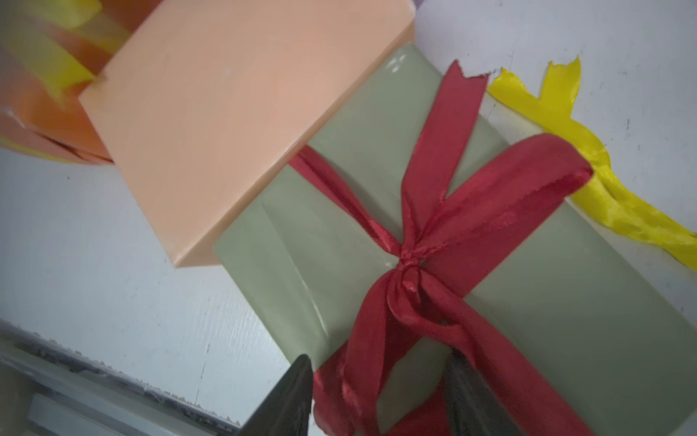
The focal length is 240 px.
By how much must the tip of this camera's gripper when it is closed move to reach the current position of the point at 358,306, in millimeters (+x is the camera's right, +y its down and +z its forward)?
(-6, -19, 7)

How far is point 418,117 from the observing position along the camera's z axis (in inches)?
4.44

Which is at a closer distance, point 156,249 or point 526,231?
point 526,231

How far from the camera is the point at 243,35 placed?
0.440ft

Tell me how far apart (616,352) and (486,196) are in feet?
0.222

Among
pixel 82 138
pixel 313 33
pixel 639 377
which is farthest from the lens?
pixel 82 138

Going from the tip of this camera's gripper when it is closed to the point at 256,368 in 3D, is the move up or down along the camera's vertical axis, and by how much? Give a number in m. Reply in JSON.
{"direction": "down", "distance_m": 0.047}

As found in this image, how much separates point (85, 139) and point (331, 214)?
0.613 feet

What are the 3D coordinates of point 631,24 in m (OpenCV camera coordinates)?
(0.175, -0.122, 0.157)

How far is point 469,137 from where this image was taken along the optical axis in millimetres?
106

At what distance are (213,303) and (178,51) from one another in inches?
6.29

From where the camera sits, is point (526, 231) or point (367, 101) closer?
point (526, 231)

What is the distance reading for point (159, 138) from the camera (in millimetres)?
138

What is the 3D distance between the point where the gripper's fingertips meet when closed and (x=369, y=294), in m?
0.026

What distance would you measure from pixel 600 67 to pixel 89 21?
0.310 metres

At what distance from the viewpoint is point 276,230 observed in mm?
116

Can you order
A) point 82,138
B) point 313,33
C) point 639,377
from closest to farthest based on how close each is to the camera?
1. point 639,377
2. point 313,33
3. point 82,138

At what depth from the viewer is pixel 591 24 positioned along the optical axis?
0.161 meters

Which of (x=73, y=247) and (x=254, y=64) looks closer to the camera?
(x=254, y=64)

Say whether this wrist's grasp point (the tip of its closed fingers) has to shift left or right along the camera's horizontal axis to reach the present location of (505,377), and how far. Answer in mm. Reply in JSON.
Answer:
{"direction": "right", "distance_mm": 42}

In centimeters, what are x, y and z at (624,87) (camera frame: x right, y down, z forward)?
(16.6, -8.1, 15.3)

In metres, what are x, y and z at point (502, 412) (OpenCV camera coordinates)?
(0.036, 0.045, 0.062)

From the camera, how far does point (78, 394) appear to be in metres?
0.202

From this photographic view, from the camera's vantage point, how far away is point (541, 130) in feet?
0.524

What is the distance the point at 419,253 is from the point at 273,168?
0.265 feet

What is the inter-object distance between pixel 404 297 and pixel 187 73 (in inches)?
6.45

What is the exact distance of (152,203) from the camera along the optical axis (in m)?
0.134
